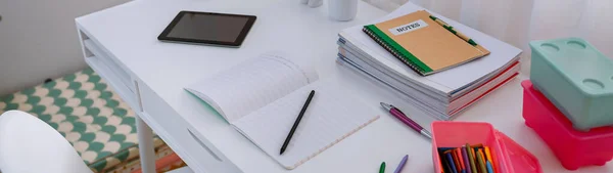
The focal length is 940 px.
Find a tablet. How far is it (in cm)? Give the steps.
Pixel: (208, 29)
Opposite edges: (159, 34), (250, 28)
Apparent span = √((250 - 159)² + (34 - 28)²) = 91 px
Physical span ≈ 16.0 cm
Distance from the camera = focal length × physical span / apparent span = 940 × 16.0 / 91 = 165.3 cm
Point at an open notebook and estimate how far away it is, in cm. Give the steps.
Pixel: (280, 104)
Opposite edges: (186, 88), (362, 127)
Apparent span = √((362 - 186)² + (127 - 88)²) = 180 px
Physical span ≈ 27.1 cm
Distance from the camera = focal length × physical span / apparent span = 940 × 27.1 / 180 = 141.5 cm
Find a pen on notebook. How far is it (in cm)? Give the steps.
Pixel: (296, 122)
Opposite edges: (280, 154), (314, 90)
Apparent span = √((314 - 280)² + (154 - 90)²) = 72 px
Physical span ≈ 10.3 cm
Distance from the camera = focal length × physical span / apparent span = 940 × 10.3 / 72 = 134.5 cm
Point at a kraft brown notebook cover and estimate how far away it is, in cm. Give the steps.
Pixel: (425, 42)
Opposite edges: (364, 28), (488, 53)
Apparent span = √((488 - 364)² + (53 - 28)²) = 126 px
Physical span ≈ 20.1 cm
Distance from the camera = focal length × physical span / apparent span = 940 × 20.1 / 126 = 150.0 cm
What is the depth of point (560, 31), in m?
1.53
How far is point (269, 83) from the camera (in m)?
1.45
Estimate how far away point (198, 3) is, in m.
1.76
